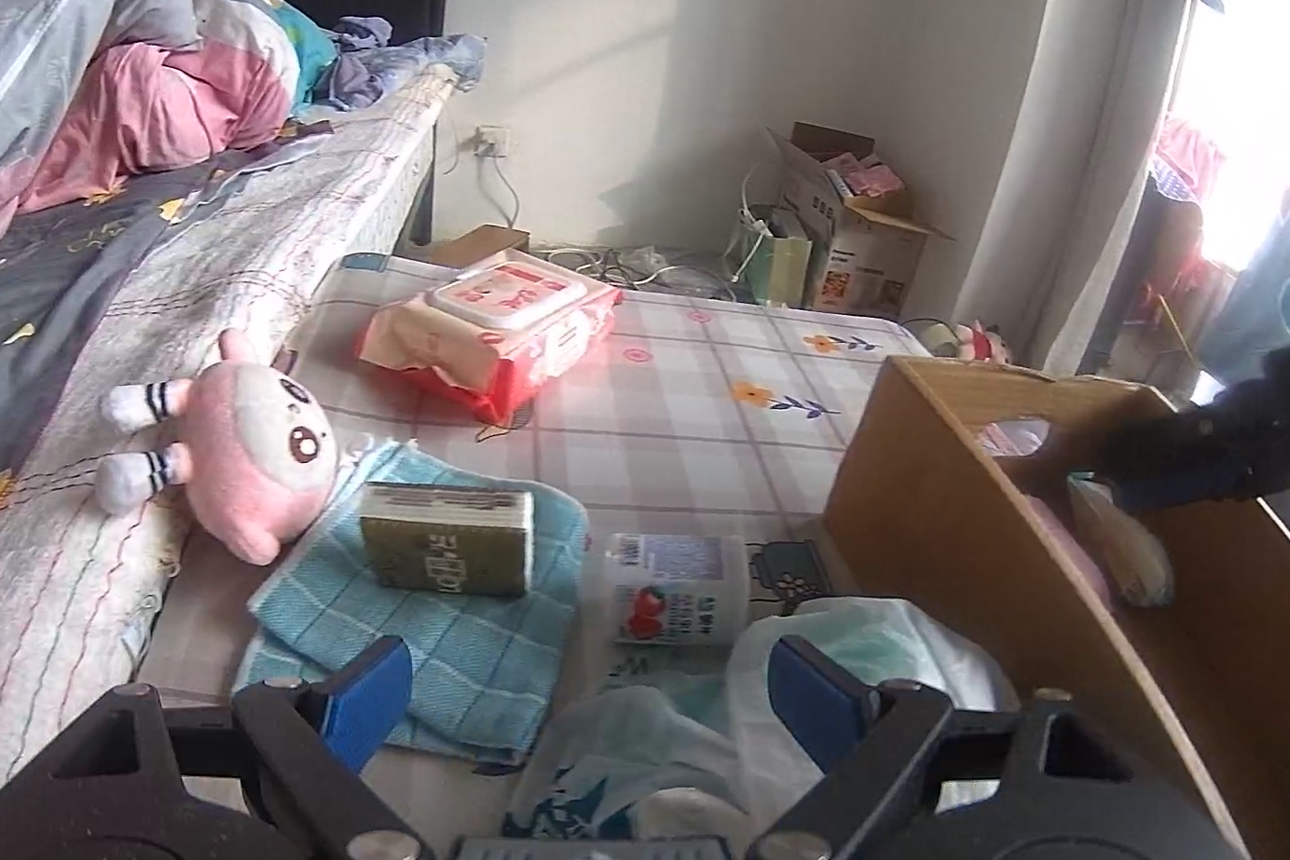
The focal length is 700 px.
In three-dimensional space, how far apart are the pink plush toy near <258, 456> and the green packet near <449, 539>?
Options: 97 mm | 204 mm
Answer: 97 mm
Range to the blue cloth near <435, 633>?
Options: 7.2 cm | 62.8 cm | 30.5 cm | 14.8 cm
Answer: 30.5 cm
